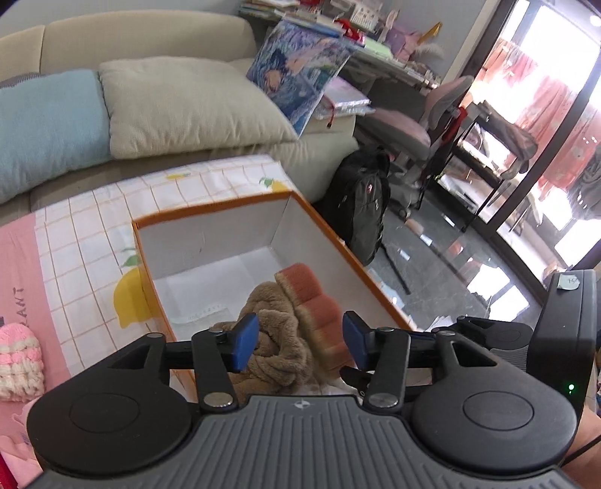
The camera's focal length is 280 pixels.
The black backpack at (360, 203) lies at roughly 0.890 m from the camera.
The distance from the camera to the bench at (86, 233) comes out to 0.330 m.
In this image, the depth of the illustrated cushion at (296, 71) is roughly 0.699 m.
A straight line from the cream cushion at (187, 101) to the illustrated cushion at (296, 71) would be 0.378 m long.
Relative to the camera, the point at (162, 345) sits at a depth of 0.083 m.
